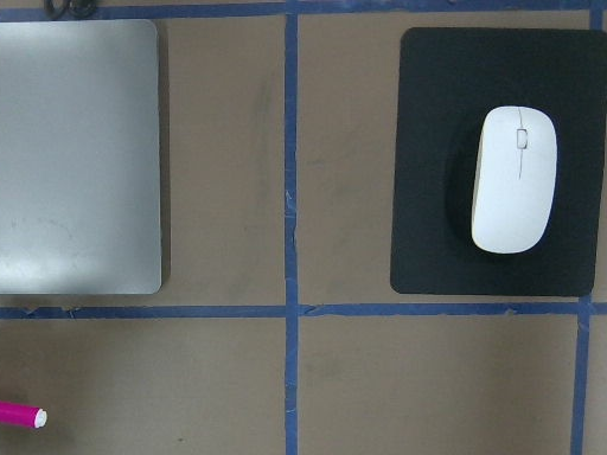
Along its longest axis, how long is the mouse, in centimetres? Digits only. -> 11.0
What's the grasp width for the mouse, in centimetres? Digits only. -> 6.0
